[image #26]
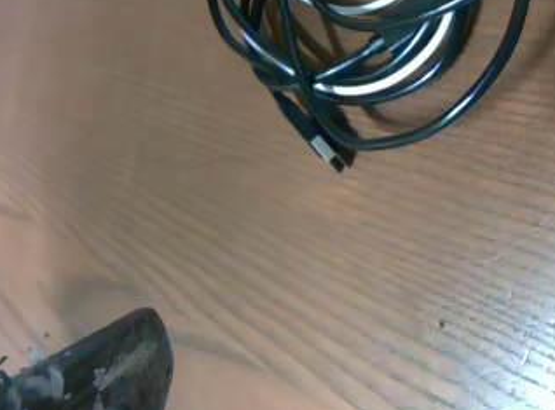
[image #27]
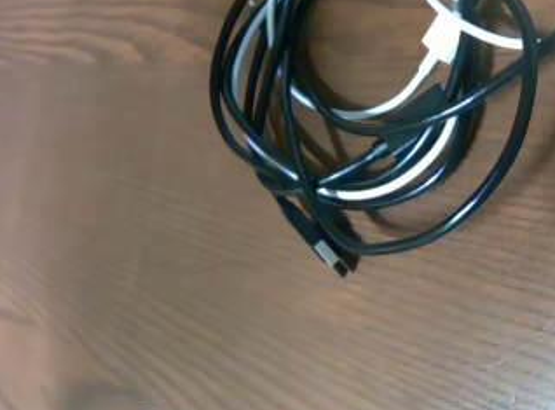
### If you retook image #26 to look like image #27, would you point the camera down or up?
Up.

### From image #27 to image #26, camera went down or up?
Down.

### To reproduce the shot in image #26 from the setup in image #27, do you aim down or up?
Down.

